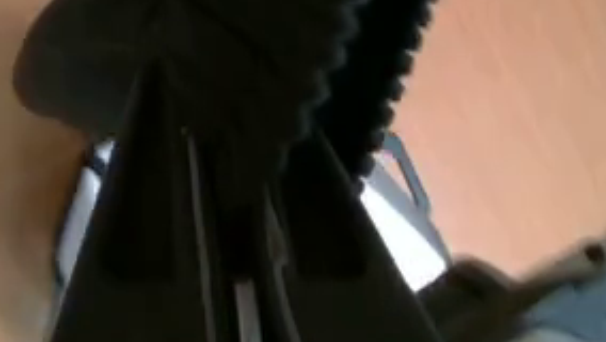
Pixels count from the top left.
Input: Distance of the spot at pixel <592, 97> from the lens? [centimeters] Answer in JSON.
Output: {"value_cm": 157.4}
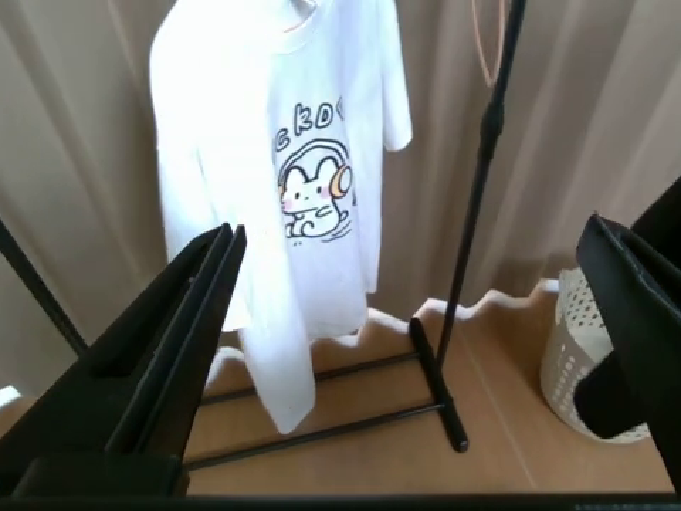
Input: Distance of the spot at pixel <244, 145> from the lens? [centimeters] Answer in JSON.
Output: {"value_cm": 53.7}
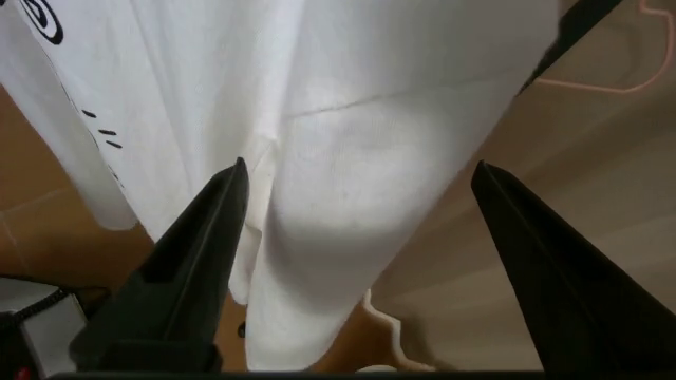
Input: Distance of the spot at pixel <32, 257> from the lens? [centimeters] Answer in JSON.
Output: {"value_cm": 99.8}
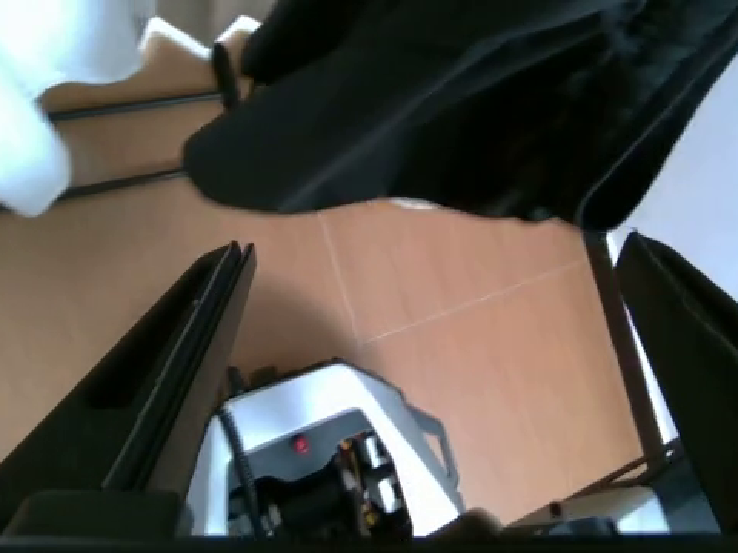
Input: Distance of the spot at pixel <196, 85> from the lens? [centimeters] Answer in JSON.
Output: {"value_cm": 121.5}
